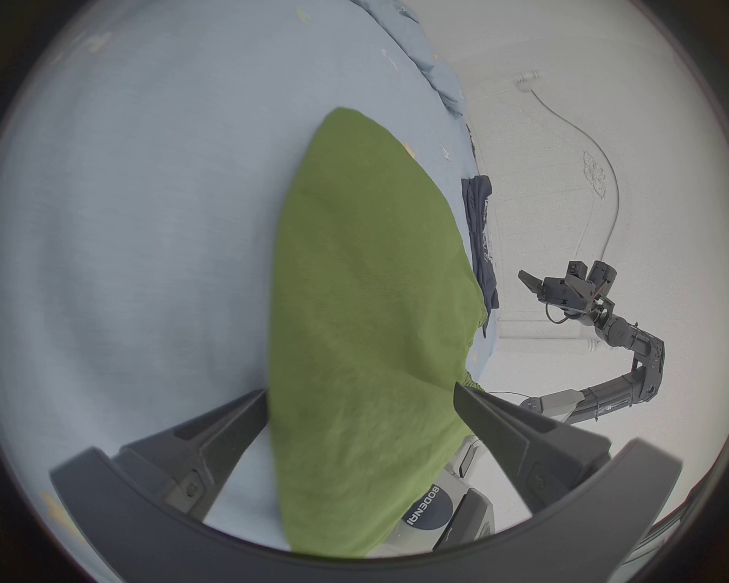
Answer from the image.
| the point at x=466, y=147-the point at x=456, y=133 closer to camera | The point at x=456, y=133. |
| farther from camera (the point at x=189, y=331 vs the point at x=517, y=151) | The point at x=517, y=151. |
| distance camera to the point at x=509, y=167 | 27.1 inches. |
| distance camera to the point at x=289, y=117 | 3.7 inches. |
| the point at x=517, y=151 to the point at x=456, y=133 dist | 16.9 inches. |
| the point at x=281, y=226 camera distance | 3.6 inches. |
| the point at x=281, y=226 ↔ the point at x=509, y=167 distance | 42.4 inches. |
